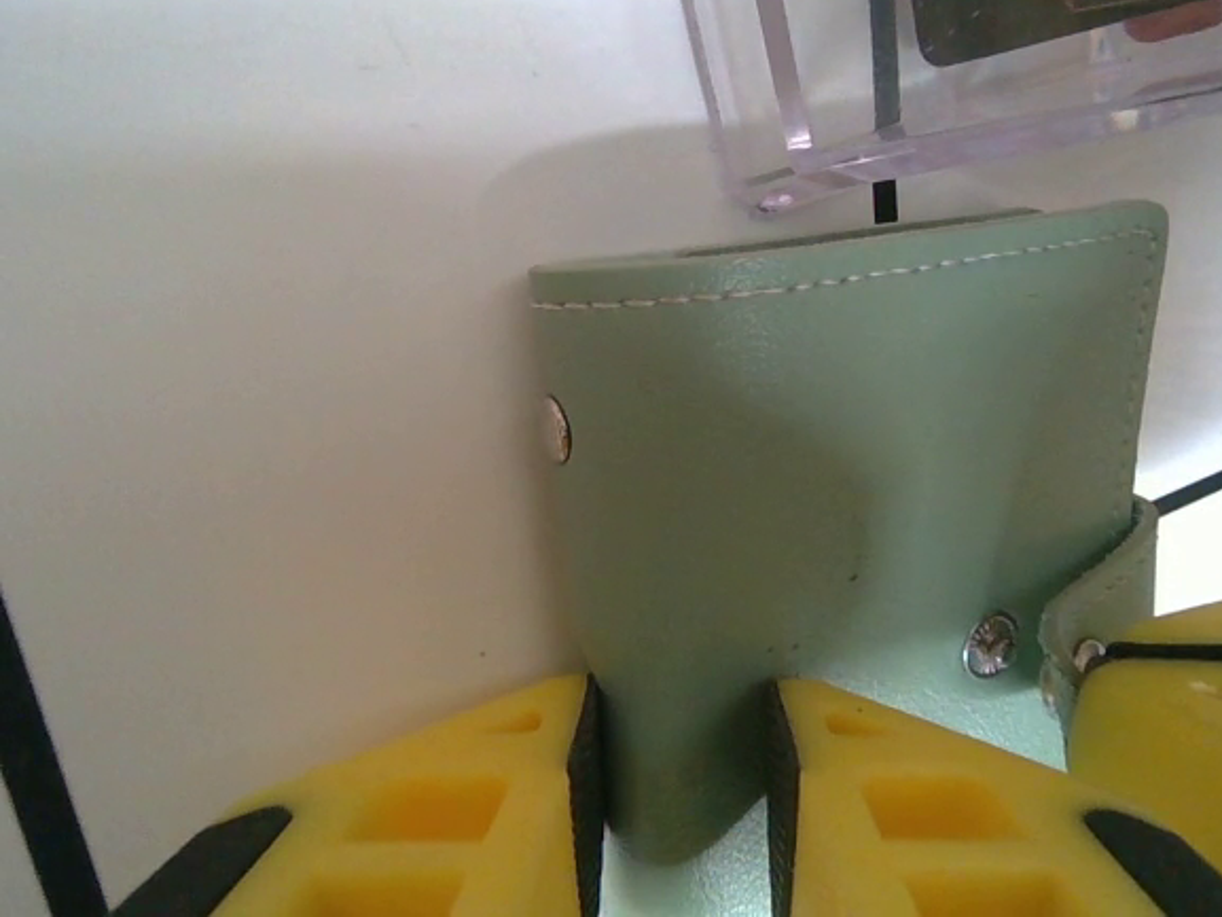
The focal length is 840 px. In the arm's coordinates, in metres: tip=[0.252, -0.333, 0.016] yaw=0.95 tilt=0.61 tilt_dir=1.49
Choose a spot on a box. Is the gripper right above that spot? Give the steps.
Box: at (998, 47)
Where the gripper would land: (686, 718)
Error right in the image ≈ 0.037 m
Error up in the image ≈ 0.074 m
Image right, in the arm's axes = (cos(yaw), sin(yaw)) = (cos(0.95), sin(0.95)) = (0.582, 0.813)
Image up, in the arm's axes = (-sin(yaw), cos(yaw)) = (-0.813, 0.582)
Move = error right · image right + error up · image up = 0.037 · (0.582, 0.813) + 0.074 · (-0.813, 0.582) = (-0.039, 0.073) m
Target = tip + move = (0.252, -0.333) + (-0.039, 0.073) = (0.213, -0.260) m
Distance to move = √((-0.039)² + 0.073²) = 0.083 m
Lined up (within 0.02 m)? 0.083 ≥ 0.02, so no
